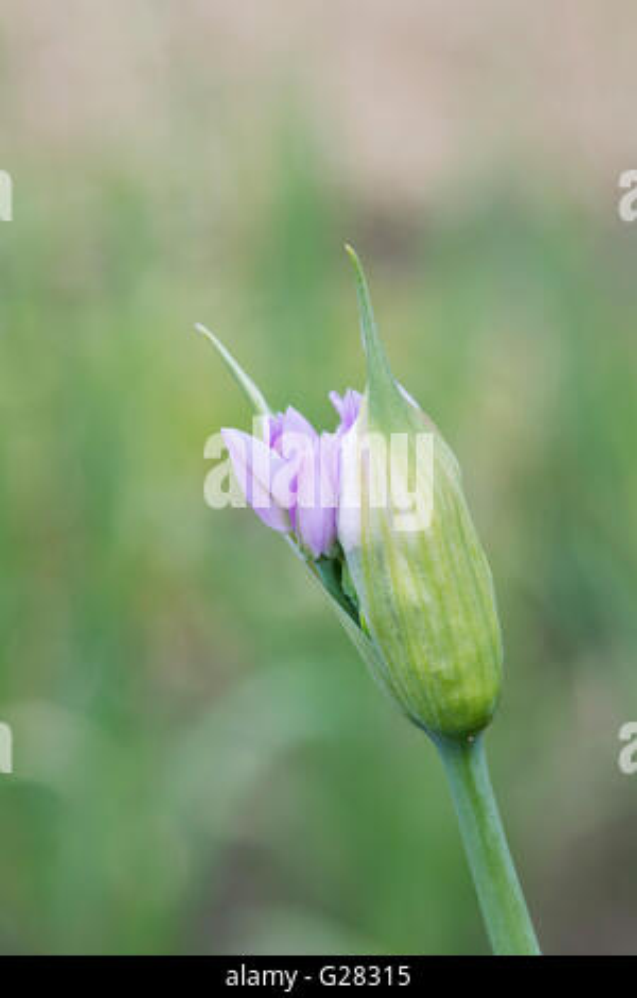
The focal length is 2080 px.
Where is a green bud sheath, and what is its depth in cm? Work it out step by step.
Location: (417, 561)
Edges: (349, 251), (459, 735)
Span in pixels = sqrt((459 - 349)^2 + (735 - 251)^2) = 496 px
True span: about 4.1 cm
Depth = focal length * true span / span in pixels = 2080 * 4.1 / 496 = 17.2 cm
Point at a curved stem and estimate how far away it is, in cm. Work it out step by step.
Location: (487, 848)
Edges: (457, 742), (519, 954)
Span in pixels = sqrt((519 - 457)^2 + (954 - 742)^2) = 221 px
True span: about 1.8 cm
Depth = focal length * true span / span in pixels = 2080 * 1.8 / 221 = 16.9 cm
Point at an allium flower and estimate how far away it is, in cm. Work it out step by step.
Location: (398, 582)
Edges: (353, 257), (531, 952)
Span in pixels = sqrt((531 - 353)^2 + (952 - 257)^2) = 717 px
True span: about 5.9 cm
Depth = focal length * true span / span in pixels = 2080 * 5.9 / 717 = 17.1 cm
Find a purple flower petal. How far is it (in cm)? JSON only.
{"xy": [260, 476], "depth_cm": 17.2}
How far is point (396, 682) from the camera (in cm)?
17.2
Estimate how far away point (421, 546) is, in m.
0.170
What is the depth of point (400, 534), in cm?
17.0
